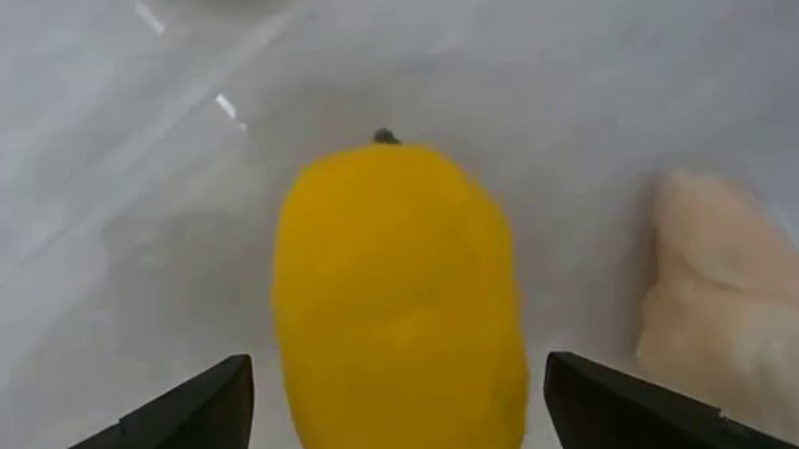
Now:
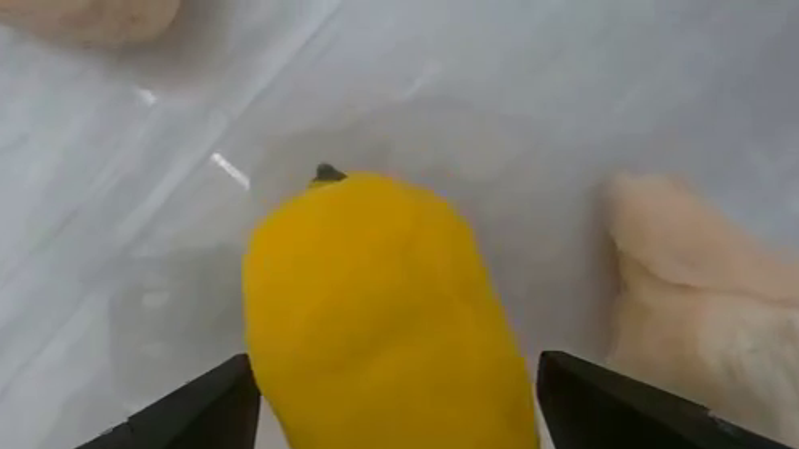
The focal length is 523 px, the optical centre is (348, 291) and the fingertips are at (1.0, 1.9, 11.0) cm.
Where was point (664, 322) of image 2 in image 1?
[698, 319]
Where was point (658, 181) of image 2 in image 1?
[710, 182]
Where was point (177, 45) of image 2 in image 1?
out of view
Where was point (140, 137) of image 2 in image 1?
[146, 64]
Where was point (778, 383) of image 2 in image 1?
out of view
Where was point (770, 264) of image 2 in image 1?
out of view
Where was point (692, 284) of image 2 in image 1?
[732, 284]
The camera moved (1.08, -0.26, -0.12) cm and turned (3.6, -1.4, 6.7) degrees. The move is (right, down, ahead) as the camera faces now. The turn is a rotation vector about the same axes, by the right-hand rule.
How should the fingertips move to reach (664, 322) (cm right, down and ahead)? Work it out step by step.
Match in image 1: (698, 319)
Lens distortion: small
With the camera's turn undone = (698, 319) rotated by (-3.6, 1.4, -6.7) degrees = (721, 310)
Parallax in x = 721 - 664 = 57 px
Pixels from centre = 721 - 348 = 373 px
Depth = (focal length * move right - pixels from centre * move ahead) / parallax = (523 * 1.08 - 373 * (-0.12)) / 57 = (564.84 - (-44.76)) / 57 = 609.6 / 57 = 10.7 cm
Right of the camera = (x - centre x) * depth / focal length = (664 - 348) * 10.7 / 523 = 6.5 cm
Down from the camera = (y - centre y) * depth / focal length = (322 - 291) * 10.7 / 523 = 0.6 cm
From the fingertips = (right, down, depth) - fingertips = (6.5, 0.6, 10.7) - (1.0, 1.9, 11.0) = (5.5, -1.3, -0.3) cm
Would the fingertips close on that exact spot? no
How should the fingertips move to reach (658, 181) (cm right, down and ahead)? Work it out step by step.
Match in image 1: (710, 182)
Lens distortion: small
With the camera's turn undone = (710, 182) rotated by (-3.6, 1.4, -6.7) degrees = (711, 172)
Parallax in x = 711 - 658 = 53 px
Pixels from centre = 711 - 348 = 363 px
Depth = (focal length * move right - pixels from centre * move ahead) / parallax = (523 * 1.08 - 363 * (-0.12)) / 53 = (564.84 - (-43.56)) / 53 = 608.4 / 53 = 11.5 cm
Right of the camera = (x - centre x) * depth / focal length = (658 - 348) * 11.5 / 523 = 6.8 cm
Down from the camera = (y - centre y) * depth / focal length = (181 - 291) * 11.5 / 523 = -2.4 cm
From the fingertips = (right, down, depth) - fingertips = (6.8, -2.4, 11.5) - (1.0, 1.9, 11.0) = (5.8, -4.3, 0.5) cm
Would the fingertips close on that exact spot? no
